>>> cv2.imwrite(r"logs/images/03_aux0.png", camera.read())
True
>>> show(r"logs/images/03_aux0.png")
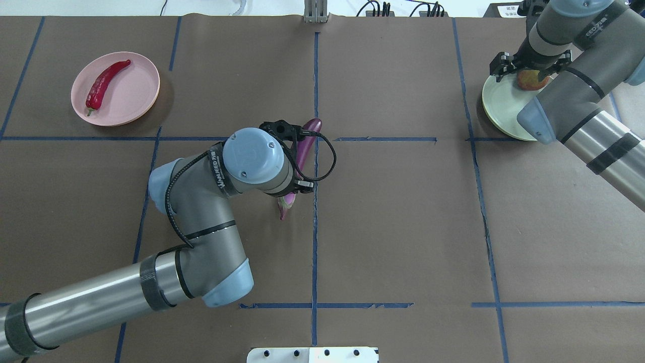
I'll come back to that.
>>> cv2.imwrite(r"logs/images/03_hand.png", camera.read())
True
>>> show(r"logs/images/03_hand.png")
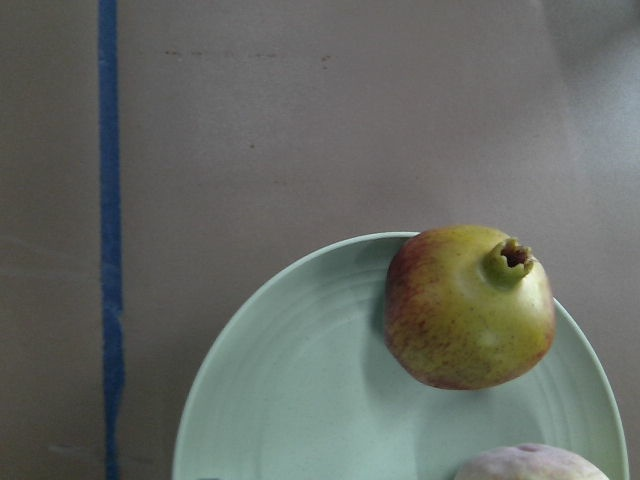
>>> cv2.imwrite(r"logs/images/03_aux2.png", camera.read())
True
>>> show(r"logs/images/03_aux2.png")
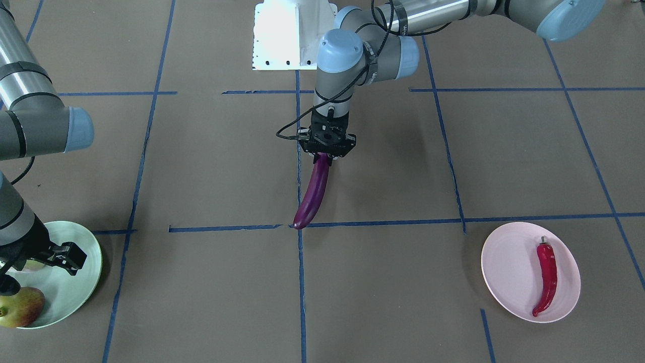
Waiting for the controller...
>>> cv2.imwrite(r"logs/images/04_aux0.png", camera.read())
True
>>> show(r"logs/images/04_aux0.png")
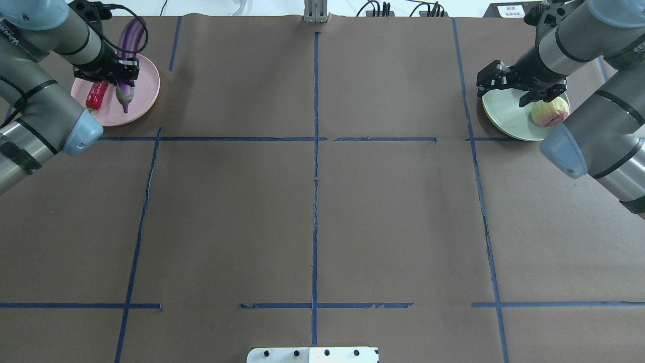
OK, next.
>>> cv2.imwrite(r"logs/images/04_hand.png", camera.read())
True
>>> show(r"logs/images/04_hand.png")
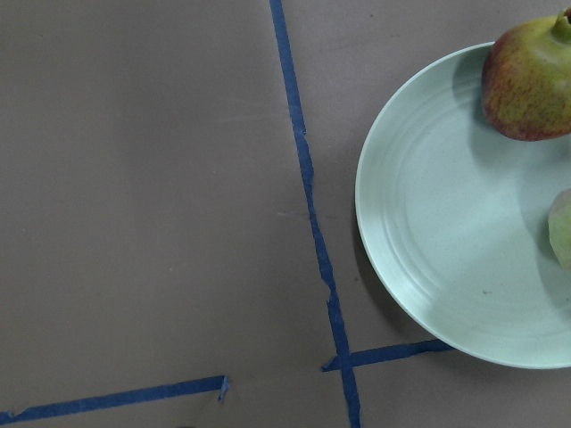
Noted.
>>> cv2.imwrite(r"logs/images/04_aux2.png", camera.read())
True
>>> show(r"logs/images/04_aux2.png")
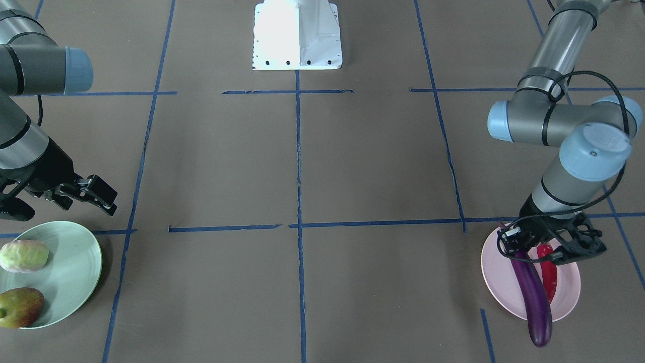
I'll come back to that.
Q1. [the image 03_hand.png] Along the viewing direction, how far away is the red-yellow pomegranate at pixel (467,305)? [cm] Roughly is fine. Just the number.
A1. 20

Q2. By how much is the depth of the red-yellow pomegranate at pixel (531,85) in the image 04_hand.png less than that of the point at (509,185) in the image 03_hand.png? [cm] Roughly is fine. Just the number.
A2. 4

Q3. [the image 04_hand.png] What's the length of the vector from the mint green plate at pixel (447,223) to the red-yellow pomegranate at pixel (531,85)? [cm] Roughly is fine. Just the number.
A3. 11

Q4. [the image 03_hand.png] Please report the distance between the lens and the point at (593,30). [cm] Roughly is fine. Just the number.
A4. 33

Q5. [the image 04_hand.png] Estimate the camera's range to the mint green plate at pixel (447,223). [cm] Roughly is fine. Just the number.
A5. 30

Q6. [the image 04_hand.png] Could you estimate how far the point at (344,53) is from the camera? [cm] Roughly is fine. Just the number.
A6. 34

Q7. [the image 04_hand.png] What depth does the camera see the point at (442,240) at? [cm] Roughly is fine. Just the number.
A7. 30

